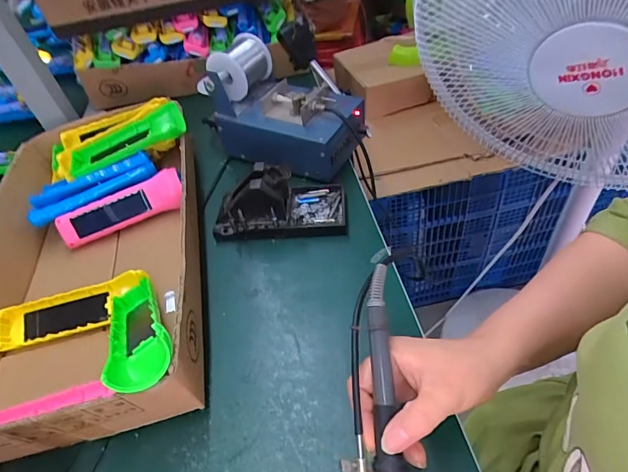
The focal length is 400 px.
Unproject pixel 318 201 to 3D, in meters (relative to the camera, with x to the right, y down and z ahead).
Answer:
(0.006, -0.043, 0.508)

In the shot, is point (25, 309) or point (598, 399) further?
point (25, 309)

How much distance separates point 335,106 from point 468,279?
81.2 cm

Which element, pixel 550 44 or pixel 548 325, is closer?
pixel 548 325

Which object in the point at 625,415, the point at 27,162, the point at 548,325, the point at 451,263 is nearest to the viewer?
the point at 625,415

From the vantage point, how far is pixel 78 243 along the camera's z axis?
49.0 centimetres

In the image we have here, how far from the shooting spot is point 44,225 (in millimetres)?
494

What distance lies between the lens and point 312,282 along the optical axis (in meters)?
0.44

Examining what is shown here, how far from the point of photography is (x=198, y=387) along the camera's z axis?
33.3cm

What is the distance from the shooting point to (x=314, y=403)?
0.35 meters

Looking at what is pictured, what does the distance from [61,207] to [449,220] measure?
0.79 metres

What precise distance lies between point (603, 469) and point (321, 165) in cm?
40.6

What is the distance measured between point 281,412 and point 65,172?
42.6cm

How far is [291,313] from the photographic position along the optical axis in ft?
1.36

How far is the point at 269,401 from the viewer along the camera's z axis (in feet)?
1.15

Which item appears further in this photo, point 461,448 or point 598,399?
point 461,448

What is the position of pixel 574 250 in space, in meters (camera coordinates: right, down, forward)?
(0.213, 0.012, 0.327)

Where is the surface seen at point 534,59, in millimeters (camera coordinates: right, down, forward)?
(211, -168, 382)

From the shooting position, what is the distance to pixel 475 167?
0.79m

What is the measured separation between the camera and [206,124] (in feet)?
2.00

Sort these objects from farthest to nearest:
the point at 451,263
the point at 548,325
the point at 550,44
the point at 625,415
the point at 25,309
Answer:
the point at 451,263, the point at 25,309, the point at 550,44, the point at 548,325, the point at 625,415

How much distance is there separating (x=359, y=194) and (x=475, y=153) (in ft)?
1.35

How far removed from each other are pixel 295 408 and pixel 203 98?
475 mm
